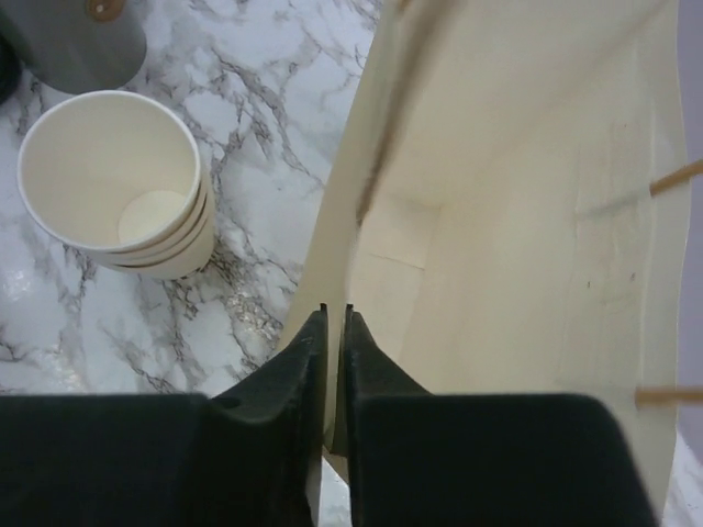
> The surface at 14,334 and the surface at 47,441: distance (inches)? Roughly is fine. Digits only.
16
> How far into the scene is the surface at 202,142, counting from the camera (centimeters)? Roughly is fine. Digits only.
40
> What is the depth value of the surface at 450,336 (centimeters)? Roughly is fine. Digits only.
32
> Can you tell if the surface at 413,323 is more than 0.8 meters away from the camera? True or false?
false
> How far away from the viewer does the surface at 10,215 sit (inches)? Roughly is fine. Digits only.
14
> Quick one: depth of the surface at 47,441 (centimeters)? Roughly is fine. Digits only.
3
